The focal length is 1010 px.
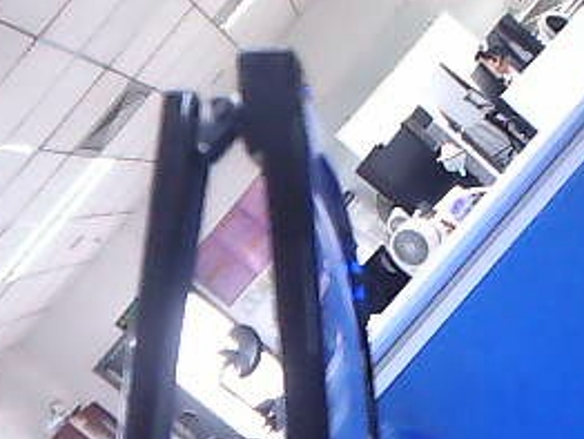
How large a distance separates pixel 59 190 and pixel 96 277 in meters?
0.626

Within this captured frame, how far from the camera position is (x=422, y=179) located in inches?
145.24

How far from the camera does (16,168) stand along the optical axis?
4.819 meters

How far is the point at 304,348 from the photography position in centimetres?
9.3

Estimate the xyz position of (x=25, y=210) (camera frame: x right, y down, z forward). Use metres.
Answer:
(-1.277, -0.031, 5.220)

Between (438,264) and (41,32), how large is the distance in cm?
387.2

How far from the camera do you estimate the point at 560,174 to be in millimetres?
445

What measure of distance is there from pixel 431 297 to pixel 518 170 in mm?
70

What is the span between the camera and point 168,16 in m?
4.991

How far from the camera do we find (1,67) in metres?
4.065

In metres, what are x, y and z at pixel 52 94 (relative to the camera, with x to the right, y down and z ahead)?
(-1.003, -0.521, 4.609)

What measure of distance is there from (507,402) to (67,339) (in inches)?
215.30

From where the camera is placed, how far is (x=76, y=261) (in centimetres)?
592.3

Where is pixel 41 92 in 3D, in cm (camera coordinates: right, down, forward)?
(-102.5, -51.7, 450.6)

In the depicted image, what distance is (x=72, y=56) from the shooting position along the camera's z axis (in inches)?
178.14

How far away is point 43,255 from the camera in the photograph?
5635 mm
